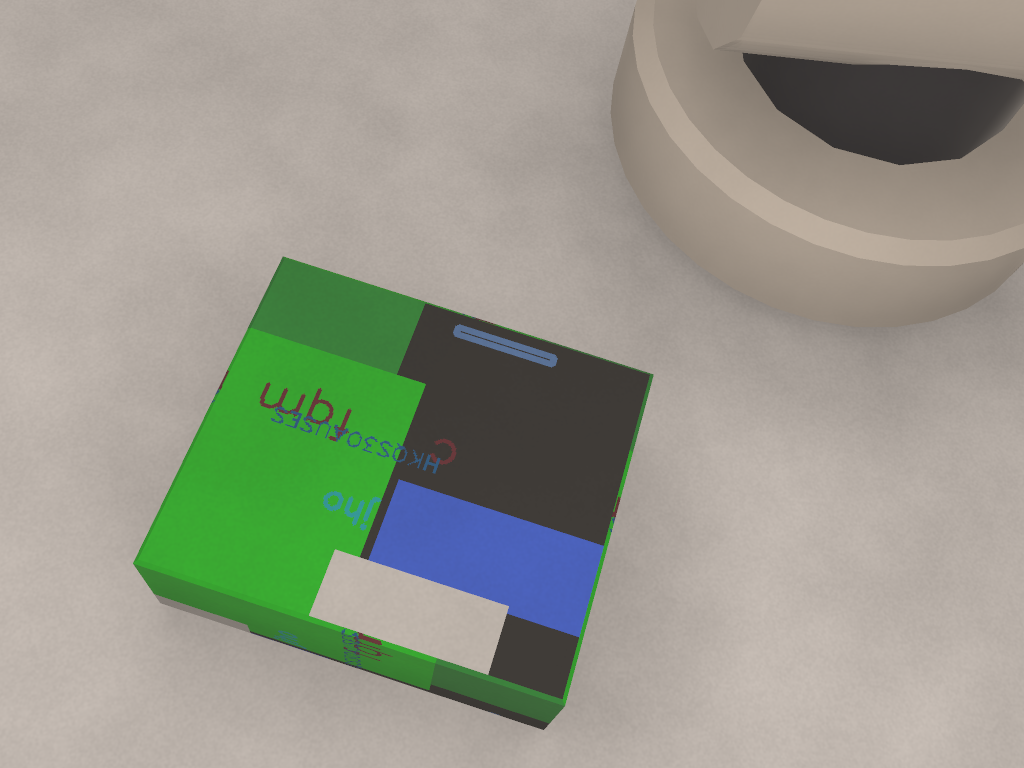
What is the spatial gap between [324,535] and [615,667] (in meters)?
0.067

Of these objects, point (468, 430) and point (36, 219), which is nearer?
point (468, 430)

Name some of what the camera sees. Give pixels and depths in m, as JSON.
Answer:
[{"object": "box", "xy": [402, 493], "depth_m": 0.197}]

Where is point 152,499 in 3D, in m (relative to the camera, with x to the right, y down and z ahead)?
(-0.075, 0.024, 0.220)

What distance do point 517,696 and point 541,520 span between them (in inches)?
1.25

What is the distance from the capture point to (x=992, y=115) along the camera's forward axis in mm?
228

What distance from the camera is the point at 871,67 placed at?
0.713ft

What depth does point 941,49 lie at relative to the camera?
19.8cm

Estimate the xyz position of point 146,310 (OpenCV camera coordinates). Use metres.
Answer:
(-0.083, -0.017, 0.240)

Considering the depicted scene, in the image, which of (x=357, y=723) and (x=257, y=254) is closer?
(x=357, y=723)

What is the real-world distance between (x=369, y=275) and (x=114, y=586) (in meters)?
0.089

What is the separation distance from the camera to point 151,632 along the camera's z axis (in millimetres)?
209

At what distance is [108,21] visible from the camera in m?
0.276

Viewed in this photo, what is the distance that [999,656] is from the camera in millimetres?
226

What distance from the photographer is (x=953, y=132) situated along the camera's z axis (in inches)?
9.08

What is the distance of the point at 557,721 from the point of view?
210 mm

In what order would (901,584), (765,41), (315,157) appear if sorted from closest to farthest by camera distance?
(765,41)
(901,584)
(315,157)
